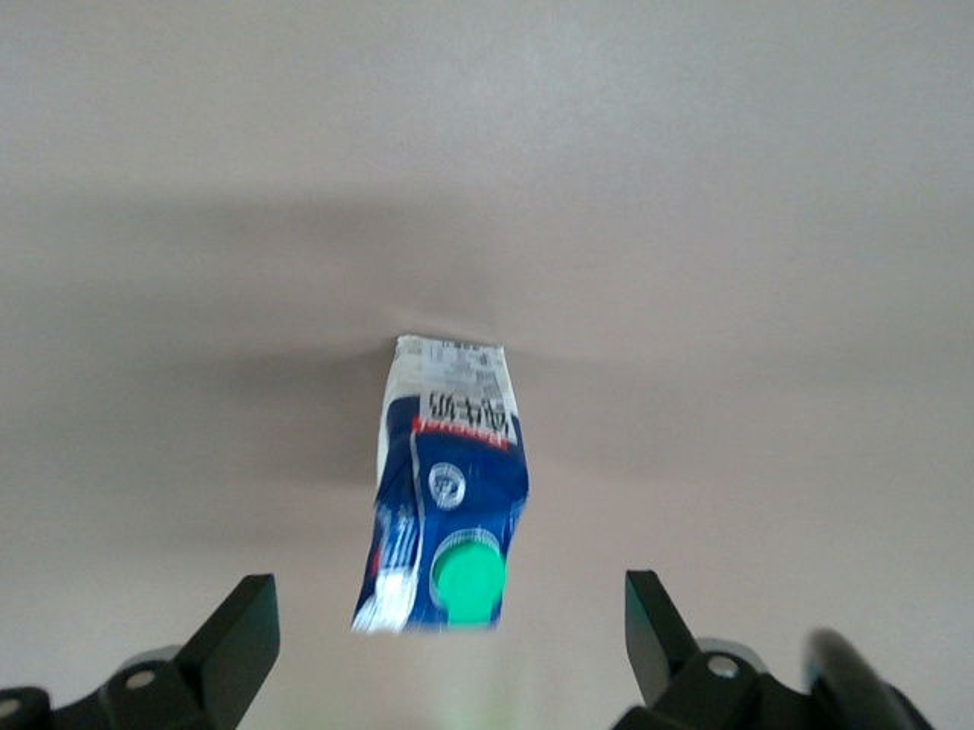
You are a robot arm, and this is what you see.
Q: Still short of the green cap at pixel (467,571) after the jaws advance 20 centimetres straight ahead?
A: Nope
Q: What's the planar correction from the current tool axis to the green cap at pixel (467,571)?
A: Right 0.2 centimetres / down 3.3 centimetres
